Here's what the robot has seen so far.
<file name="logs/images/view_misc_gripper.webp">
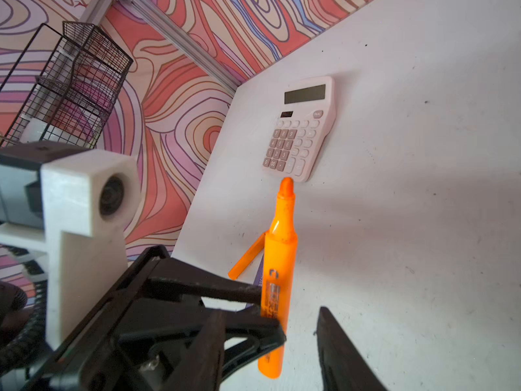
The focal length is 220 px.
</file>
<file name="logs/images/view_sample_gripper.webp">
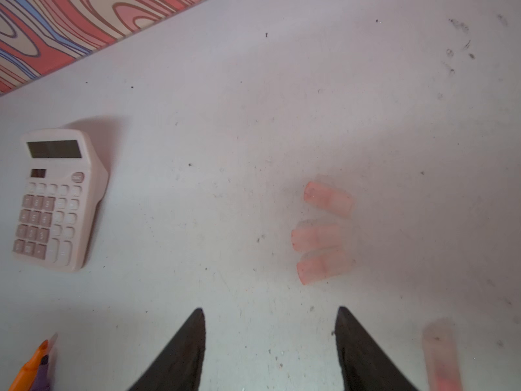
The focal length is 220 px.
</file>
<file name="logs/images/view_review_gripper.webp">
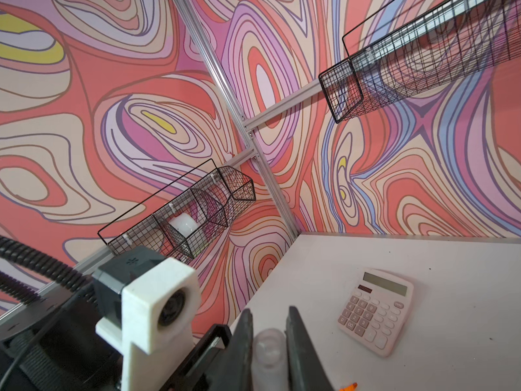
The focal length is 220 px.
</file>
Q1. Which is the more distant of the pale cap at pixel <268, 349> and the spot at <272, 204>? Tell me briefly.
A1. Farther: the spot at <272, 204>

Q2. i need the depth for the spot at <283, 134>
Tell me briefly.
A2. The depth is 753 mm.

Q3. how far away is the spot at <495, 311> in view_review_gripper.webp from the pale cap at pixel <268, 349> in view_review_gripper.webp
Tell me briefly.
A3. Roughly 517 mm in a straight line.

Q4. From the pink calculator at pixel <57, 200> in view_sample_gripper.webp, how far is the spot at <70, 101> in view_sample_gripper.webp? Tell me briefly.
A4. It's about 178 mm.

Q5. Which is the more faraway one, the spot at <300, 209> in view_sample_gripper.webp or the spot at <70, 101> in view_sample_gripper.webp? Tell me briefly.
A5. The spot at <70, 101> in view_sample_gripper.webp is the more distant one.

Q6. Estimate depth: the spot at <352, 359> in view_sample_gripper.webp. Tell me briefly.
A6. 74 mm.

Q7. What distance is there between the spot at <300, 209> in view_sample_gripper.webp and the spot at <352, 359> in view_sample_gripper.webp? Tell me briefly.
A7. Around 113 mm, point to point.

